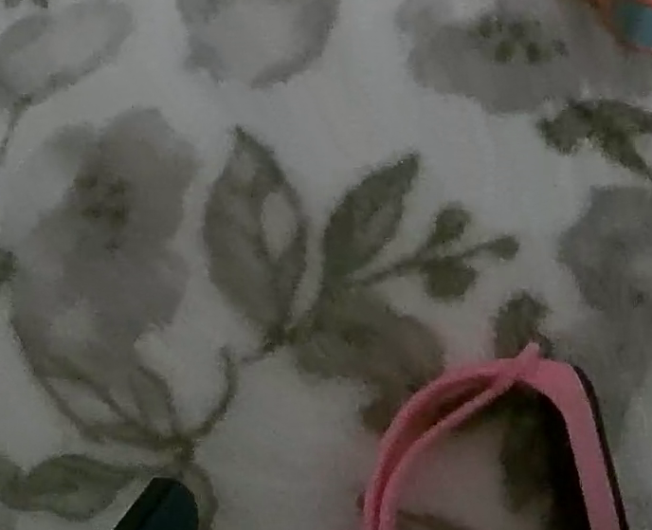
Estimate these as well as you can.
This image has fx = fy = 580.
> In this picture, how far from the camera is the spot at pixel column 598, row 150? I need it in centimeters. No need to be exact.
13
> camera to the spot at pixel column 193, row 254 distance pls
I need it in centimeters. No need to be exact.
14
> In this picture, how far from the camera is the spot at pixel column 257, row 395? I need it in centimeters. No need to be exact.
13
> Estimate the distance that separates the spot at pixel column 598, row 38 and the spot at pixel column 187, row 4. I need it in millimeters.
125
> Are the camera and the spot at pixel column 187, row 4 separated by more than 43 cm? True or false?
False
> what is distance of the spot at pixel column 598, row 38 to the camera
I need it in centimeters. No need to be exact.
14
